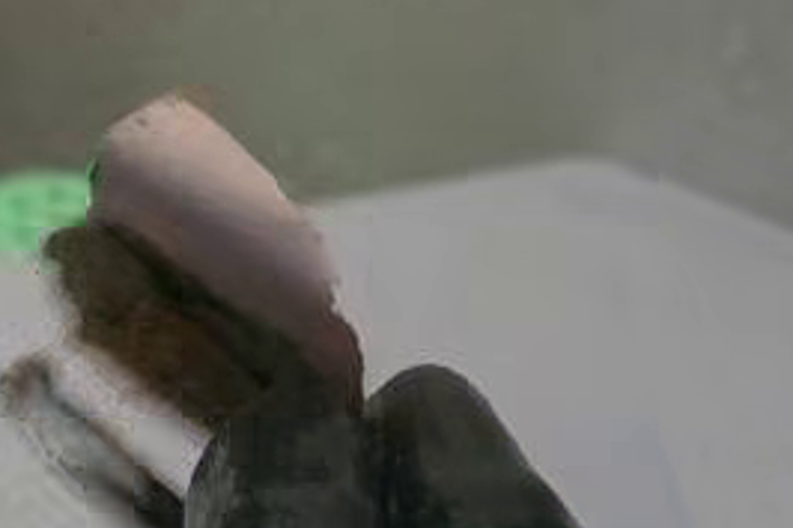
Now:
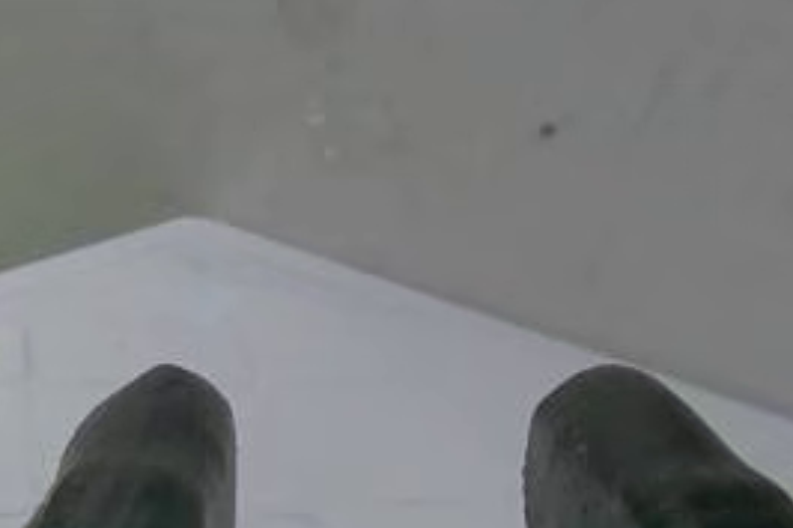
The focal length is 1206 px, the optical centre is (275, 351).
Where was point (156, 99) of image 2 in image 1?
[561, 32]
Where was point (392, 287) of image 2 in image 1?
out of view
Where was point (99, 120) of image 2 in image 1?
[500, 55]
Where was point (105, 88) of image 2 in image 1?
[509, 20]
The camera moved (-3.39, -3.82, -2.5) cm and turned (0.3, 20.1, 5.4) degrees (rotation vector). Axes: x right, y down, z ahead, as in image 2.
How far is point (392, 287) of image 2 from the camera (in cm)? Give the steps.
Same point in image 1: out of view, so can't triangulate
Estimated depth ≈ 84.0 cm
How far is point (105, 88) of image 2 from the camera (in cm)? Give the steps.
Same point in image 1: (509, 20)
Lens distortion: small
Corrected for the turn = (509, 20) rotated by (-0.3, -20.1, -5.4) degrees = (50, 27)
Parallax in y = 27 − 88 = -61 px
Pixels from centre = 27 − 351 = -324 px
Depth = (focal length × move down − pixels from centre × move ahead) ÷ parallax = (1206 × (-3.82) − (-324) × (-2.5)) ÷ (-61) = (-4606.92 − 810) ÷ (-61) = -5416.92 ÷ (-61) = 88.8 cm
